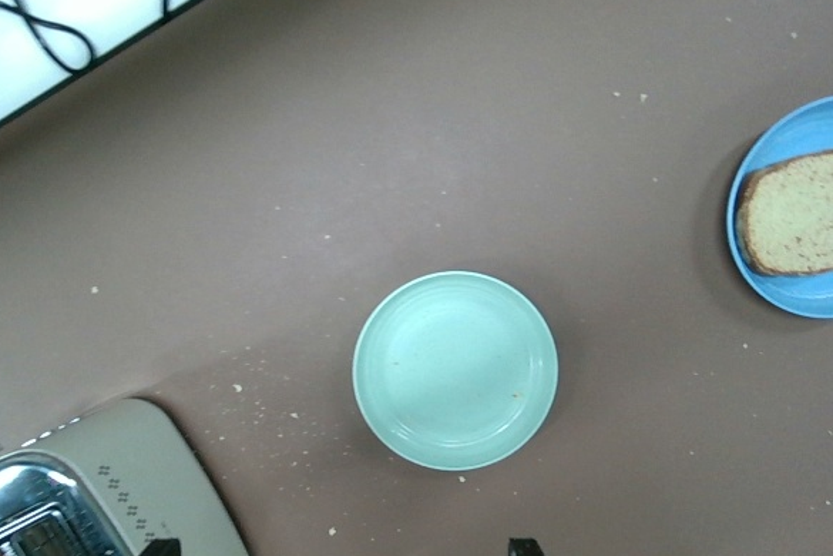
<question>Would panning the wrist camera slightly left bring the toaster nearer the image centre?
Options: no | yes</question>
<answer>yes</answer>
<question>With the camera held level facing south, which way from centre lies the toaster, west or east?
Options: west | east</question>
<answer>east</answer>
